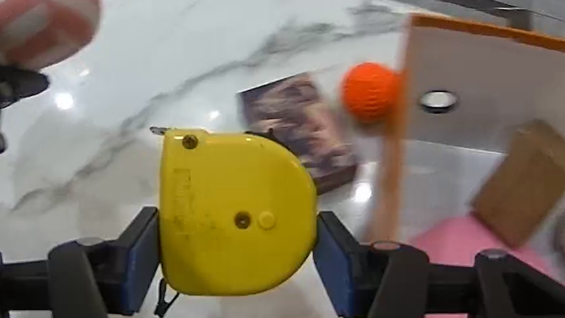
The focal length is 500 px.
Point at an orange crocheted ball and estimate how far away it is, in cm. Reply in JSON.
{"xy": [371, 86], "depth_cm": 32.4}
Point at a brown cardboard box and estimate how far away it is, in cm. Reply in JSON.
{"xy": [536, 173], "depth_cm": 23.7}
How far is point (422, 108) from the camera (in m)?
0.31
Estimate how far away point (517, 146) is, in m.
0.24
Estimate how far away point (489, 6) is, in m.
1.00
